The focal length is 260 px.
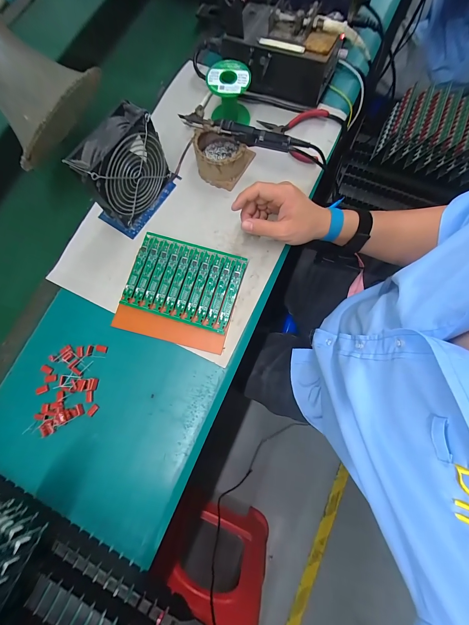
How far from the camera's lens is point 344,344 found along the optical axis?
15.36 inches

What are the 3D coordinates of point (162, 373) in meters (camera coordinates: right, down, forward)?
(-0.105, 0.089, 0.382)

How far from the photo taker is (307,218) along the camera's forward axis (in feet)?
1.189

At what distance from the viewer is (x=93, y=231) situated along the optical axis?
0.430m

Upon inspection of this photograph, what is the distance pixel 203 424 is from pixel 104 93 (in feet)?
2.342

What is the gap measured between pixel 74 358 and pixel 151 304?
0.134 metres

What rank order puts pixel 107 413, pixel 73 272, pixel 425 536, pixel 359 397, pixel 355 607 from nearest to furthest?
pixel 425 536
pixel 359 397
pixel 107 413
pixel 73 272
pixel 355 607

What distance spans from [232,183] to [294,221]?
5.93 inches

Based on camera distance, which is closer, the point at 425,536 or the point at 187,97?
the point at 425,536

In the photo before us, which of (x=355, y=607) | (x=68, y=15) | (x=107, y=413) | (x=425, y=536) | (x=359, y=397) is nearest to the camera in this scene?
(x=425, y=536)

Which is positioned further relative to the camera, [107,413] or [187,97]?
[187,97]

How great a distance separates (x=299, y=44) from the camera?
40.6 centimetres

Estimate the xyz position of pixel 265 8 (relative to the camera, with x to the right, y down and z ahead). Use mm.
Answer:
(51, -505, 433)

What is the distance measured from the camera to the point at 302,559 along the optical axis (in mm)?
1123

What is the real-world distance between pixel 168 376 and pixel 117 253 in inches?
8.58

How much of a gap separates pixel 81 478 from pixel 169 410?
14.4cm

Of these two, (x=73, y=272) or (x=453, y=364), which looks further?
(x=73, y=272)

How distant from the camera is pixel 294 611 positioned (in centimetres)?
87.7

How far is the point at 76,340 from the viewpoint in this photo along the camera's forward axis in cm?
38.8

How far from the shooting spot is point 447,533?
0.178 metres

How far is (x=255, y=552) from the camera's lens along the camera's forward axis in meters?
0.798

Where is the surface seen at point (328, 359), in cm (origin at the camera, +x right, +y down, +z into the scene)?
(15.6, 7.9, 43.4)

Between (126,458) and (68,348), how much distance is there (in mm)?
177
